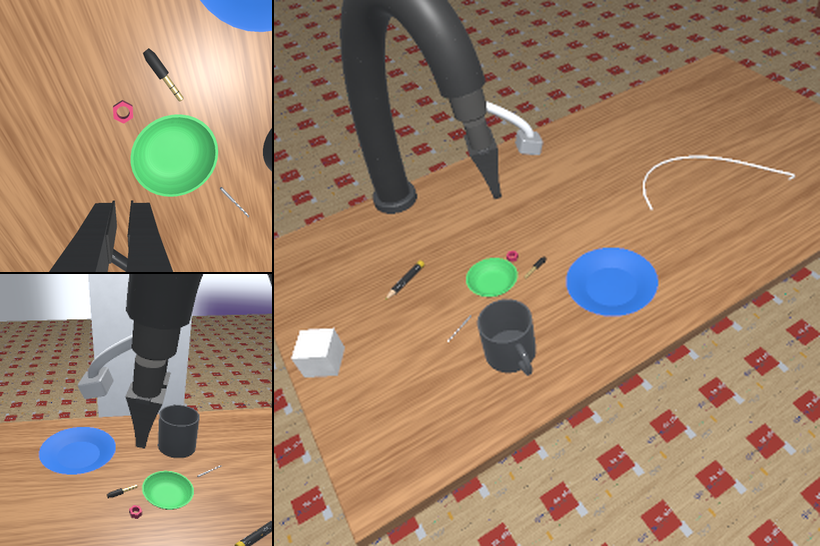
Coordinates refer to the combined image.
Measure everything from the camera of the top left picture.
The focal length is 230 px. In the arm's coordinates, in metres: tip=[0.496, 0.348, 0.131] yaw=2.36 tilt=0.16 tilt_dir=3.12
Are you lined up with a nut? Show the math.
Nut: pixel (120, 118)
Going straight down, the gripper lands at: (122, 122)
Offset right in the image ≈ -0.001 m
Offset up in the image ≈ 0.003 m
Image right, in the arm's axes = (cos(yaw), sin(yaw)) = (cos(2.36), sin(2.36)) = (-0.710, 0.704)
Image up, in the arm's axes = (-sin(yaw), cos(yaw)) = (-0.704, -0.710)
Move = offset right × image right + offset up × image up = -0.001 × (-0.710, 0.704) + 0.003 × (-0.704, -0.710) = (-0.001, -0.003) m
Goal = tip + move = (0.496, 0.348) + (-0.001, -0.003) = (0.495, 0.345) m
Distance to move = √((-0.001)² + (-0.003)²) = 0.003 m
Lined up (within 0.02 m)? 0.003 < 0.02, so yes
